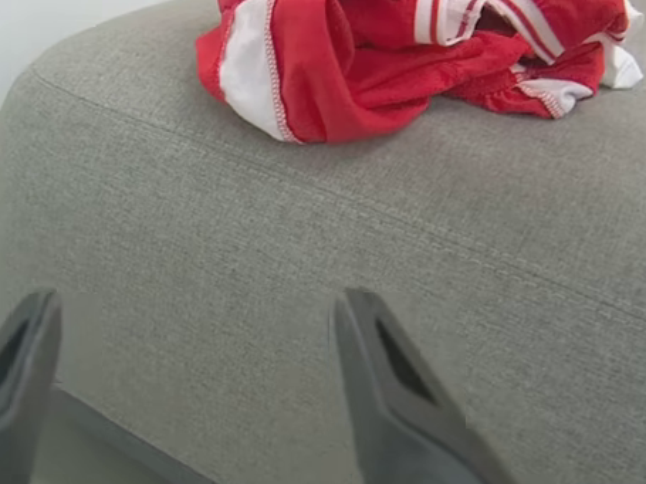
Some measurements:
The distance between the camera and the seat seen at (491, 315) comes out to 34.7cm.
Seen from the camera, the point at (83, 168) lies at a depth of 40.0cm.
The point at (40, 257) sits 42.6cm from the camera.
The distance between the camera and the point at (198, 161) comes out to 38.4cm.
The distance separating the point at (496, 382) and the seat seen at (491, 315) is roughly 3.2cm.
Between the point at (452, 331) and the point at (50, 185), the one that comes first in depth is the point at (452, 331).
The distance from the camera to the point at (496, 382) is 34.7cm.
